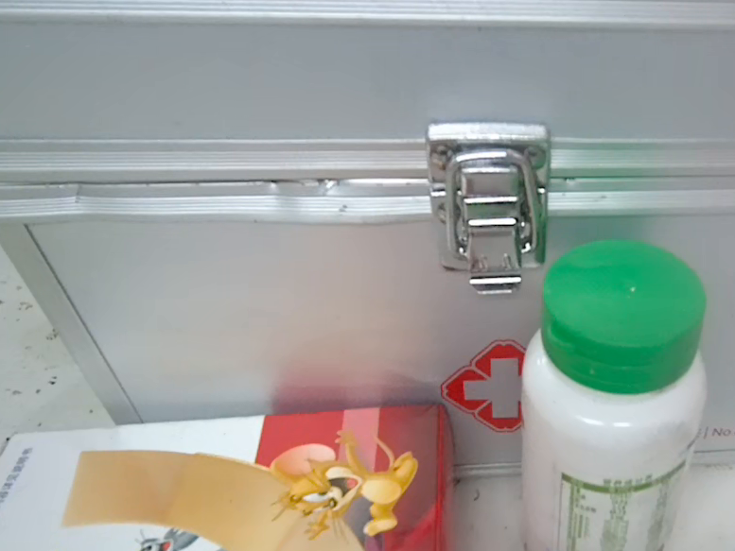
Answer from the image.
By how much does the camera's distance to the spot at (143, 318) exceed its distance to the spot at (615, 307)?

The spot at (143, 318) is 6.7 cm farther back.

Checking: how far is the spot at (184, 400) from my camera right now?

I'd estimate 22.4 cm.

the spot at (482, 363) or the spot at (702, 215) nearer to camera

The spot at (702, 215) is closest.

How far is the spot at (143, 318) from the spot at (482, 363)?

That's roughly 9.6 cm.

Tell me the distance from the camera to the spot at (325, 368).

It's roughly 20.7 cm from the lens.

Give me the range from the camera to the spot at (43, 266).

Around 20.0 cm.

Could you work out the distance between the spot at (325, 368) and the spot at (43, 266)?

The distance is about 7.4 cm.

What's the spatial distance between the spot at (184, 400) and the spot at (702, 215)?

I get 16.6 cm.

